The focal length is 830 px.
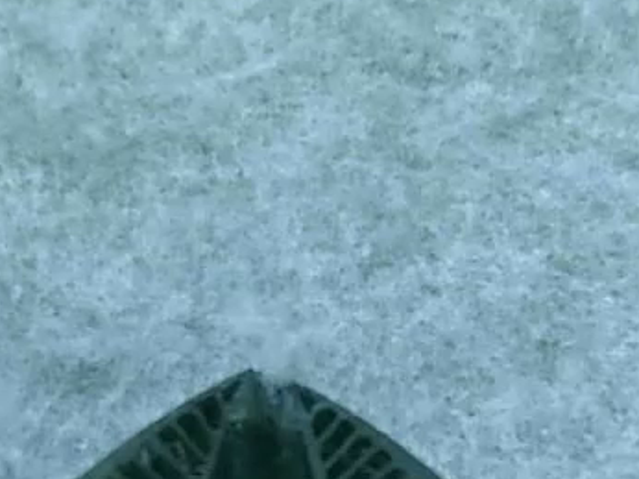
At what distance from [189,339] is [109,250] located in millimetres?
21

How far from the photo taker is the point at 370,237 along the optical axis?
148mm

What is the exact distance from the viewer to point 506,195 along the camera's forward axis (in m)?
0.150

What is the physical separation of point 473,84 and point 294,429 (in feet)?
0.248

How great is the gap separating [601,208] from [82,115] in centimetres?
9.5

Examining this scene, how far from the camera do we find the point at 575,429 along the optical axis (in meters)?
0.142

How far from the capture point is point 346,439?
0.112 m

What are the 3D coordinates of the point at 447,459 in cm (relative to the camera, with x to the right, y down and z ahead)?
(2.2, 3.7, 14.1)

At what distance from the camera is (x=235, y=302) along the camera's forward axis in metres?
0.144

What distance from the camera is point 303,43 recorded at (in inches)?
6.09

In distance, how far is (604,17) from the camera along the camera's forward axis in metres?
0.158

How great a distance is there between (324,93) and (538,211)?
0.044 meters

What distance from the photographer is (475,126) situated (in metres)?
0.153

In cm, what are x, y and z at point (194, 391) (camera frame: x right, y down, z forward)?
(-2.1, 2.6, 14.0)

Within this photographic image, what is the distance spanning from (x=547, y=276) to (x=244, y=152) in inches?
2.30

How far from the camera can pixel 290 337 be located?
0.143m

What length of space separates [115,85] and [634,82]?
9.6cm

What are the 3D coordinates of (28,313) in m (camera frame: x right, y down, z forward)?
(-0.049, 0.013, 0.142)

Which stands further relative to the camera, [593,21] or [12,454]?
[593,21]
